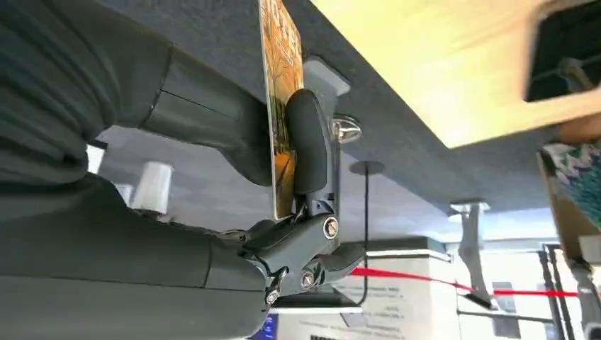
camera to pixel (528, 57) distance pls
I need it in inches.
12.8

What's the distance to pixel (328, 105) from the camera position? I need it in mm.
1527

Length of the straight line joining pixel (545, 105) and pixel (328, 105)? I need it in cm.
116.9

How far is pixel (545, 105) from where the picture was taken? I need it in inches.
15.7

